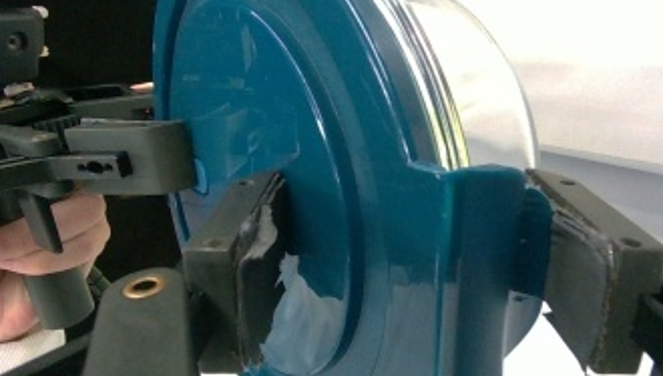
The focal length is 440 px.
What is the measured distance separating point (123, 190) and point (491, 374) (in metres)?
0.130

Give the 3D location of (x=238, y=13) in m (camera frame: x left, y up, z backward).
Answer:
(0.021, 0.040, -0.102)

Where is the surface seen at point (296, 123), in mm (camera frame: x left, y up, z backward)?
(7, 13, -87)

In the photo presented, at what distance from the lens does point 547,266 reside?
0.078 m

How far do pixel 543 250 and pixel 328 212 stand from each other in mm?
40

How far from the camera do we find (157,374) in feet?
0.166

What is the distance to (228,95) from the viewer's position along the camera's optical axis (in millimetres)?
115

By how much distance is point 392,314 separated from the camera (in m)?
0.076

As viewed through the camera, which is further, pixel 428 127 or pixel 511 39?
pixel 511 39

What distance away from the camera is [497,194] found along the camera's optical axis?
0.062 m

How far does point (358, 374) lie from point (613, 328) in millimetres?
49

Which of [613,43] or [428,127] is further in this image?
[613,43]

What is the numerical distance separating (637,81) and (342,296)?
0.275 m

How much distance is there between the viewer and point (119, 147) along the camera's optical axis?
14.5 cm

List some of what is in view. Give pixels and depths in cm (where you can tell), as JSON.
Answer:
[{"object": "clear wall", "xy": [483, 87]}, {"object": "lid", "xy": [272, 137], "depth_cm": 9.7}]

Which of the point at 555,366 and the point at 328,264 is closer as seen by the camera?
the point at 328,264

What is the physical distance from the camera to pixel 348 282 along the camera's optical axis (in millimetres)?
82

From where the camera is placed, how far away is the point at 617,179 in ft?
0.844
